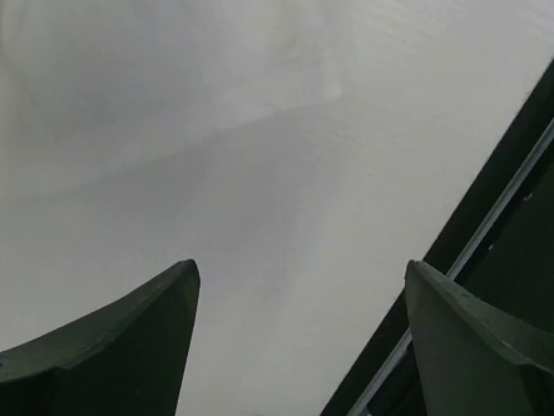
**i need the depth for the spot at (3, 8)
Tell me briefly.**
19.7 centimeters from the camera.

**The spot at (367, 92) and the spot at (537, 253): which of them is farther from the lens? Tell me briefly.**
Looks like the spot at (537, 253).

**Depth ordering question: the spot at (325, 4) in front of the spot at (376, 297) relative to the camera?**
yes

**Is the spot at (192, 238) out past 48 centimeters from the camera?**
no

